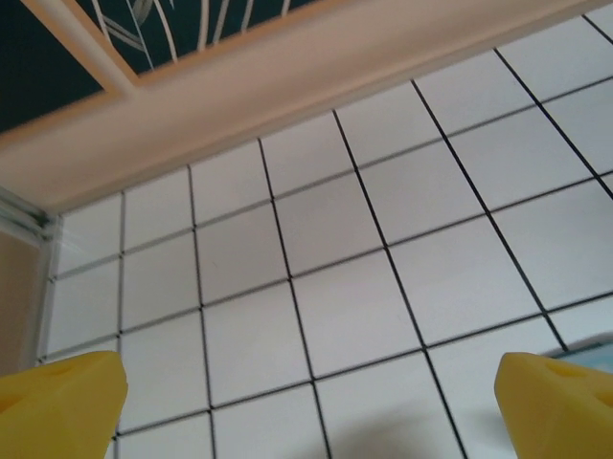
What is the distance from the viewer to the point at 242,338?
0.366 meters

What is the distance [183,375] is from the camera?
0.365 metres

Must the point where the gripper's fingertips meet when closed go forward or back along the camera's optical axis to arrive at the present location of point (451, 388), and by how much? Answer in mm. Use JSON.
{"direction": "forward", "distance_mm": 203}

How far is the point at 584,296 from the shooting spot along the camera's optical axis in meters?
0.300

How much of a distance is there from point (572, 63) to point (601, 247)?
0.215 metres

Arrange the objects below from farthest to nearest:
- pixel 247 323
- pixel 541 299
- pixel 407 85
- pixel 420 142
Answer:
pixel 407 85 > pixel 420 142 > pixel 247 323 > pixel 541 299

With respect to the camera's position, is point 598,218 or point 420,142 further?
point 420,142

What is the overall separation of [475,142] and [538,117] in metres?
0.067

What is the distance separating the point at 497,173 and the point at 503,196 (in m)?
0.027

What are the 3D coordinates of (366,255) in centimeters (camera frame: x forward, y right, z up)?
(36.9, 6.0, -2.3)

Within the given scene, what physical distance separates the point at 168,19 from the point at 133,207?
0.229m

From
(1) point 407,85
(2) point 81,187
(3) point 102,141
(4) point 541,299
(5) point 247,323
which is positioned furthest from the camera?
(2) point 81,187

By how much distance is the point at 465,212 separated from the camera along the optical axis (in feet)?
1.180

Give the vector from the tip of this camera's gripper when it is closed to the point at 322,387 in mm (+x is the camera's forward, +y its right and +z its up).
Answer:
(231, 14, -100)

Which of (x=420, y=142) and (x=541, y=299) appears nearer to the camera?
(x=541, y=299)

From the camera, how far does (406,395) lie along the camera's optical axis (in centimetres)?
30.4

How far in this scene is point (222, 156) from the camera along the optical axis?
48.4 centimetres

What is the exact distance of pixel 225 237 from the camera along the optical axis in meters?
0.426

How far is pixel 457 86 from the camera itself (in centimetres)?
42.9

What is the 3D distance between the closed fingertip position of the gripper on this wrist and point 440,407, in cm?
24.8

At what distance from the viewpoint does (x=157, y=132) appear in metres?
0.487

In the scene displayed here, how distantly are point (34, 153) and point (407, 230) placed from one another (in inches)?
18.34

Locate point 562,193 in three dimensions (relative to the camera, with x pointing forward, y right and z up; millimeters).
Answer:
(341, 235, 35)

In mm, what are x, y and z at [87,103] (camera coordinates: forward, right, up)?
(434, -251, 148)

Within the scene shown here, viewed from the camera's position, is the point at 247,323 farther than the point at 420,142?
No

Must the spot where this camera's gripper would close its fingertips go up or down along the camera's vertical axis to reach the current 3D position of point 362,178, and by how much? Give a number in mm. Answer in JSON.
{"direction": "up", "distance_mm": 92}

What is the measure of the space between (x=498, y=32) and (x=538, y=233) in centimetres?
26.6
